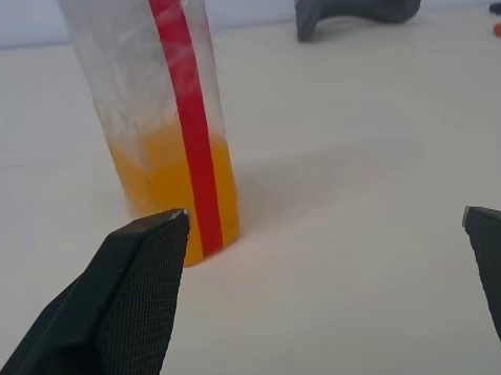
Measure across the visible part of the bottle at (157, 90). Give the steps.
Physical size ≈ 5.5 cm
Edges: (95, 108), (215, 74)
Apparent size = √((215 − 95)² + (108 − 74)²) = 125 px
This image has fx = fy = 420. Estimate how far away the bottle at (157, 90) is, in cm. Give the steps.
Distance from the camera = focal length × physical size / apparent size = 420 × 5.5 / 125 = 18.5 cm
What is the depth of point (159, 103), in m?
0.174
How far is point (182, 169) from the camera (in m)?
0.193
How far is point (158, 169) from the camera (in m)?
0.188
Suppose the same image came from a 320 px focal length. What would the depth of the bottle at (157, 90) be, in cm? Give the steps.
Distance from the camera = focal length × physical size / apparent size = 320 × 5.5 / 125 = 14.1 cm
